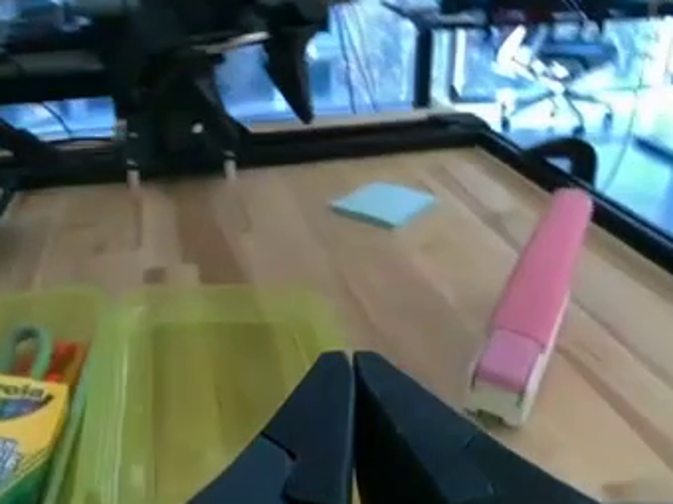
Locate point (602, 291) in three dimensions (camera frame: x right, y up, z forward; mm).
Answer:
(207, -31, 510)

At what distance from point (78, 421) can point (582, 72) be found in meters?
3.790

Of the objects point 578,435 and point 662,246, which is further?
point 662,246

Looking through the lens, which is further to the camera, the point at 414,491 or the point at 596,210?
the point at 596,210

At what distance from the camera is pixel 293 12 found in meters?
0.526

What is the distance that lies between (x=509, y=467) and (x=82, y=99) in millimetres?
1115

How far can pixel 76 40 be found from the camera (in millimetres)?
1058

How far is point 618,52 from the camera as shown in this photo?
3.608 m

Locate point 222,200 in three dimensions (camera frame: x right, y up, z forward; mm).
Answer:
(-120, 54, 665)

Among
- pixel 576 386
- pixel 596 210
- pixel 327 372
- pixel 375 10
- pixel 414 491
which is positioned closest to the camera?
pixel 414 491

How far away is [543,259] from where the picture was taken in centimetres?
40.6

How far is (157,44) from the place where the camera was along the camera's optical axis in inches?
21.02

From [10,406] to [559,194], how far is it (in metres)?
0.377

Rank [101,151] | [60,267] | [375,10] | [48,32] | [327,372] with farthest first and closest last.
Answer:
1. [375,10]
2. [48,32]
3. [101,151]
4. [60,267]
5. [327,372]

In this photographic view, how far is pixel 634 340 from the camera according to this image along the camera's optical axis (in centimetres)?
45.0

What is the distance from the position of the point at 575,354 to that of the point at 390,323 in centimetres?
12.5

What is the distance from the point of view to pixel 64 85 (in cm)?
102.7

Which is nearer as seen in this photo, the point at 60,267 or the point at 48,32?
the point at 60,267

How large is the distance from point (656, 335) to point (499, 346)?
0.164 meters

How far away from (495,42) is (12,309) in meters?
3.475

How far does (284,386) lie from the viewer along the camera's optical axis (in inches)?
15.64

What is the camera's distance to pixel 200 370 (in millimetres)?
409

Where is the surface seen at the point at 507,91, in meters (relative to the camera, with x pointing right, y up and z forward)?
(0.943, 0.886, 3.618)
